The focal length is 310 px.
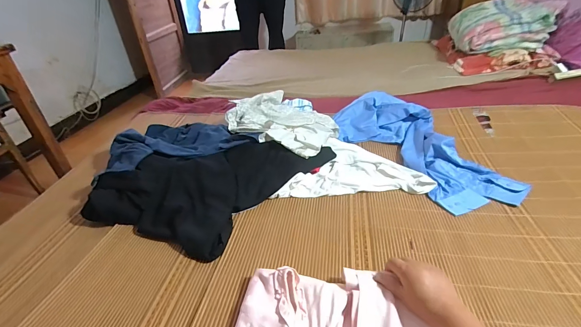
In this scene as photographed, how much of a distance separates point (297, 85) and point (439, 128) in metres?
0.844

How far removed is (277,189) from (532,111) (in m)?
0.943

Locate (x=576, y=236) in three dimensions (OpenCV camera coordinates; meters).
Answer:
(0.584, 0.149, 0.624)

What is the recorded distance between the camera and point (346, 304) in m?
0.491

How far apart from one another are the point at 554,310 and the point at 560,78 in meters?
1.216

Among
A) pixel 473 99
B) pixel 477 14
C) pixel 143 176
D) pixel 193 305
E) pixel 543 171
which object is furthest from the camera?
pixel 477 14

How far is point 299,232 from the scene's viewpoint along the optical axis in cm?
69.1

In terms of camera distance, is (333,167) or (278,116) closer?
(333,167)

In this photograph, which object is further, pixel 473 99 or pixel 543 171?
pixel 473 99

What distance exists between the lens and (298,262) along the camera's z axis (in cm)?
61.6

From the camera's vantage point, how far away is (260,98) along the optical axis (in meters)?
1.214

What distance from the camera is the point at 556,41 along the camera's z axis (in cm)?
147.3

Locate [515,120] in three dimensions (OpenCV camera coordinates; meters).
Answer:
(0.753, -0.145, 1.037)

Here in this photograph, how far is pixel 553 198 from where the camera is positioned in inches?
28.92

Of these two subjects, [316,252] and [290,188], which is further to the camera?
[290,188]

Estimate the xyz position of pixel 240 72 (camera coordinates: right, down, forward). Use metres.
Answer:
(-0.324, -0.590, 2.011)

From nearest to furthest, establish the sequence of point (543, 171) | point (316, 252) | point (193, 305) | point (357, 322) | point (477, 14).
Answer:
point (357, 322) → point (193, 305) → point (316, 252) → point (543, 171) → point (477, 14)

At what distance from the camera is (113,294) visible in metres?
0.557

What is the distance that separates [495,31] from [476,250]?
1.323 metres

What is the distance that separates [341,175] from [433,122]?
444 mm

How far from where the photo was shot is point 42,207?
0.800 m

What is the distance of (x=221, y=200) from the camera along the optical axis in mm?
735

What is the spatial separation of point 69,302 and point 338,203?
58.6 centimetres
